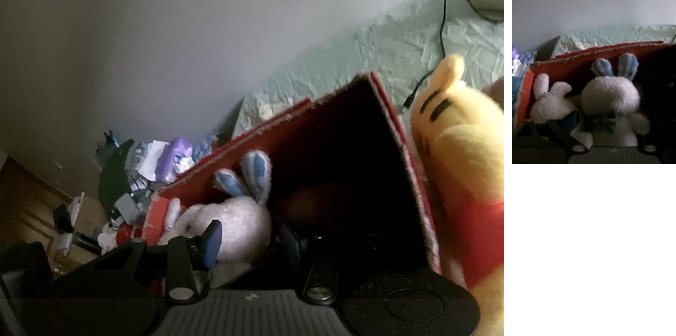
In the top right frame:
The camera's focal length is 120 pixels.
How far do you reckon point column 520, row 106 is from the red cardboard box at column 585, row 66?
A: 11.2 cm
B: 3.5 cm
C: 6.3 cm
A
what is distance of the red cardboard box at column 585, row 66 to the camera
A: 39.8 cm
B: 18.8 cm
B
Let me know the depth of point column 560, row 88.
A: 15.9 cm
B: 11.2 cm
A
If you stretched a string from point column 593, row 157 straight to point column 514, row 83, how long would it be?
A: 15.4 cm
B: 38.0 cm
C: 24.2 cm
B
